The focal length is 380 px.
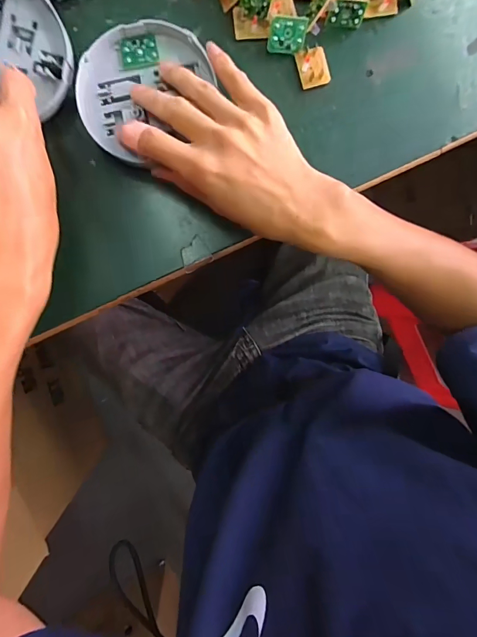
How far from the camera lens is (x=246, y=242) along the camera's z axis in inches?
12.54

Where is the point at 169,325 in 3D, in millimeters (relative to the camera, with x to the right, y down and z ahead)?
(-109, 11, 589)

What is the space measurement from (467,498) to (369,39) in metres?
0.36

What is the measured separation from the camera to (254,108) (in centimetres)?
26.0

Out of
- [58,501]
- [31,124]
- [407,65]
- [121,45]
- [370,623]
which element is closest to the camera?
[370,623]

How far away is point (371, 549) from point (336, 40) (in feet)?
1.27

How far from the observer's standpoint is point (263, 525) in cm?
28.1

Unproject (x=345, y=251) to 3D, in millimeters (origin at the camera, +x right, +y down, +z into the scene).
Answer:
(80, -50, 281)

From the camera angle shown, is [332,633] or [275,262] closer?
[332,633]

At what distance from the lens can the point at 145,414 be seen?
1.796 feet

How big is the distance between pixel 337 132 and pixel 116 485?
960 millimetres

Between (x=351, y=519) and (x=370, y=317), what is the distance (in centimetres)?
36.9

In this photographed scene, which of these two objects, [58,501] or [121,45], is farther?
[58,501]

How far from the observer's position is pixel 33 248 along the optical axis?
0.24m

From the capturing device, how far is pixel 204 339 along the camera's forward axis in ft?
1.94

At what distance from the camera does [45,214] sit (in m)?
0.24

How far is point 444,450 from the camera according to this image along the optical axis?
277 millimetres

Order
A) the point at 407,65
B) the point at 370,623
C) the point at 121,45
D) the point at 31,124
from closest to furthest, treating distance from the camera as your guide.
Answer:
the point at 370,623 → the point at 31,124 → the point at 121,45 → the point at 407,65

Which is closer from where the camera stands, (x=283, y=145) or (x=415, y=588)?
(x=415, y=588)

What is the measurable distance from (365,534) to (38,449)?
2.283 ft

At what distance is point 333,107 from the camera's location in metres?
0.33

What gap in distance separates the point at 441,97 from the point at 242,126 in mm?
209

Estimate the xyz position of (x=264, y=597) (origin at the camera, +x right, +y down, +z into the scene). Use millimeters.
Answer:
(17, 177, 238)
